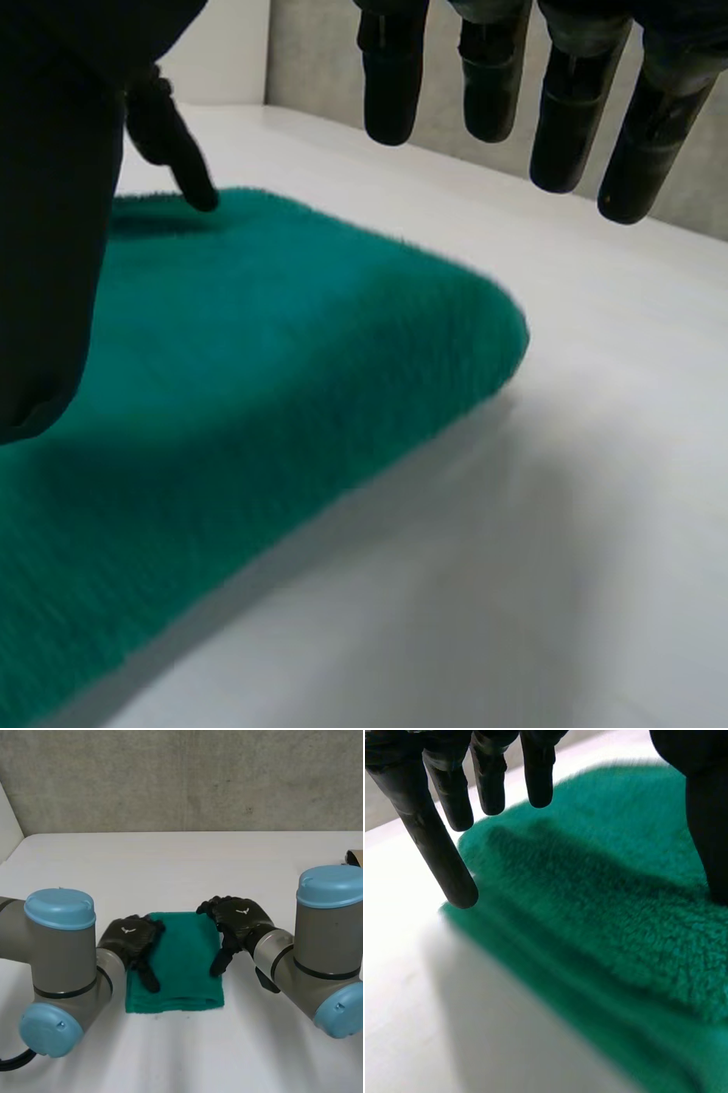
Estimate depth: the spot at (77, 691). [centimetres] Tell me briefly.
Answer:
About 12.5 cm from the camera.
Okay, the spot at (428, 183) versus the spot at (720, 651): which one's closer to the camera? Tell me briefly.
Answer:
The spot at (720, 651), by the look of it.
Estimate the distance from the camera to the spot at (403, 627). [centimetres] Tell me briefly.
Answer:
About 15.2 cm from the camera.
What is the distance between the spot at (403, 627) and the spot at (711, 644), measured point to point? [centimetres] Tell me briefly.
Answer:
About 8.3 cm, straight-line.
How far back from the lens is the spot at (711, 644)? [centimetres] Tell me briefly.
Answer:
16.1 cm.
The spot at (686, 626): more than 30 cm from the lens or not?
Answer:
no
